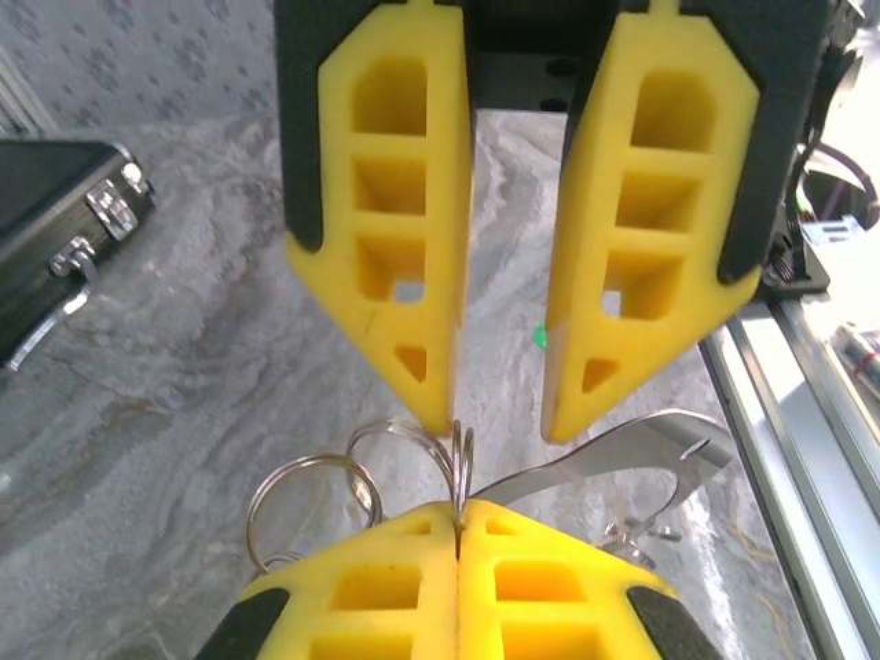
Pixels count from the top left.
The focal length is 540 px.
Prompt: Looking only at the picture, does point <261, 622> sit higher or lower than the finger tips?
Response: lower

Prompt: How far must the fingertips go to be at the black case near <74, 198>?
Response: 43.0cm

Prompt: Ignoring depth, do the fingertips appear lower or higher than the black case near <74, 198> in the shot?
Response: lower

